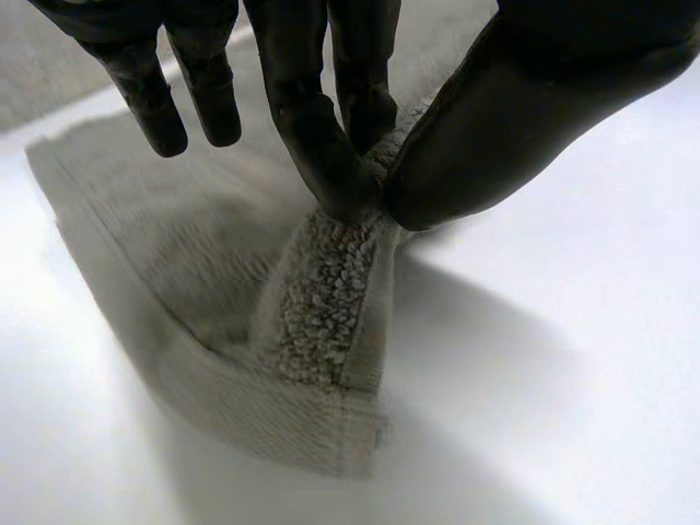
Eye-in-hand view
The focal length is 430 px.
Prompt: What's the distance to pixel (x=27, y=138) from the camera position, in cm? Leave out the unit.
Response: 46.2

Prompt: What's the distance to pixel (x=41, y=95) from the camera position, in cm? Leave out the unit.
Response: 50.4

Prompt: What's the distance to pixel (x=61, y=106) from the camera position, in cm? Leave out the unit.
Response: 51.8

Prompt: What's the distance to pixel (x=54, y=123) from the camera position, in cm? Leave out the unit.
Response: 48.5

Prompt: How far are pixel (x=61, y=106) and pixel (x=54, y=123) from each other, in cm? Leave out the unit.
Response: 4.8

